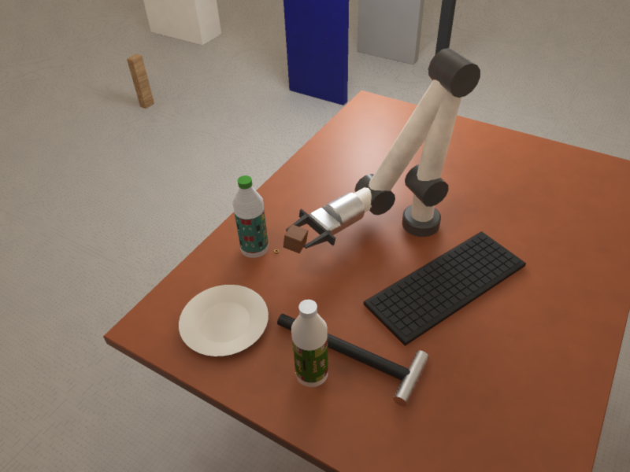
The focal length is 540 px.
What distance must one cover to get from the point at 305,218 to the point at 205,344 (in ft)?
1.119

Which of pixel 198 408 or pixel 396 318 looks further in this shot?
pixel 198 408

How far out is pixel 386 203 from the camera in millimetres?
1272

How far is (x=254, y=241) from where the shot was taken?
1.220 meters

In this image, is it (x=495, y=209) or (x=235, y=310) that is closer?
(x=235, y=310)

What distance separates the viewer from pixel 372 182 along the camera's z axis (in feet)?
4.119

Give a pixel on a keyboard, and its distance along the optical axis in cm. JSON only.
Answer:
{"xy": [442, 286], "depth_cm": 115.3}

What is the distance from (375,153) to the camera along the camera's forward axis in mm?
1541

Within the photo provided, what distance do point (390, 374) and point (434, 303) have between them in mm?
195

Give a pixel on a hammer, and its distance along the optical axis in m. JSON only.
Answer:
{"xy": [376, 363], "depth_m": 1.014}

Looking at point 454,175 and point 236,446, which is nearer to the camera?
point 454,175

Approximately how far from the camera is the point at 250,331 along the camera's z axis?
109.2 centimetres

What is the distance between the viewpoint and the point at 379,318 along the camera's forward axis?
110.5cm

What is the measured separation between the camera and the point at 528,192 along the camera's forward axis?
1.397 metres

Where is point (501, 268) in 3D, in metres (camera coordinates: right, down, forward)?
(0.407, 0.072, 1.185)

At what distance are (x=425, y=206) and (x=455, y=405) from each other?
0.460m

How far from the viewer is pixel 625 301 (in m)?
1.131

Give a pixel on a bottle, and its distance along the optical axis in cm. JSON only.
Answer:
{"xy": [250, 219], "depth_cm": 117.4}

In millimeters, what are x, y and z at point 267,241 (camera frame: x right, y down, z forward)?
(-110, 12, 1256)

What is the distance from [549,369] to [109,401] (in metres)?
1.369
